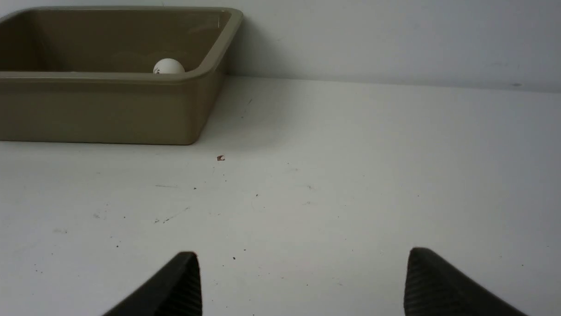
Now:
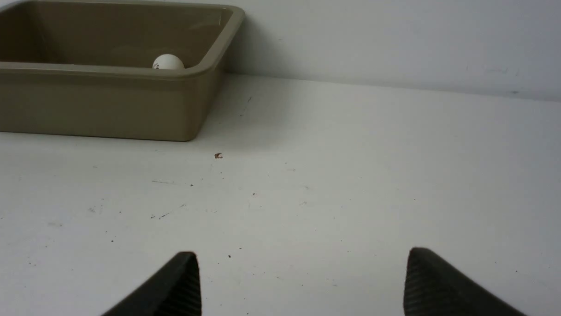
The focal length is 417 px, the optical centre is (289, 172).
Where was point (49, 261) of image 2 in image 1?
[55, 268]
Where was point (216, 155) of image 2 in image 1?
[218, 157]
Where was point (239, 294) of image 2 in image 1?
[244, 296]
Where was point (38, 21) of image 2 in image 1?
[38, 29]
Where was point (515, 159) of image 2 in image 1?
[517, 153]
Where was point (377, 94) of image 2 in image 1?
[377, 91]
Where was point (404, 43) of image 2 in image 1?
[404, 40]
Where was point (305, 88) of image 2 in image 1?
[305, 88]
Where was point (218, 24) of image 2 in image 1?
[217, 26]
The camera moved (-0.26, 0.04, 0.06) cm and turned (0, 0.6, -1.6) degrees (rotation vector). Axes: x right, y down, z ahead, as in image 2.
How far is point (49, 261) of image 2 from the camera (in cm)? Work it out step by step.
In image 1: (55, 268)
Lens distortion: small
With the camera's turn undone = (55, 268) rotated by (0, -0.6, 1.6) degrees = (47, 262)
Shift in x = 47 - 49 = -2 px, too small to triangulate
Depth by eye ≈ 31.1 cm
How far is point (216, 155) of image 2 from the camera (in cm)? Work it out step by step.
In image 1: (218, 157)
Lens distortion: small
With the camera's turn undone = (218, 157) rotated by (0, -0.6, 1.6) degrees = (214, 155)
Shift in x = 214 - 216 = -2 px, too small to triangulate
Depth by eye ≈ 43.0 cm
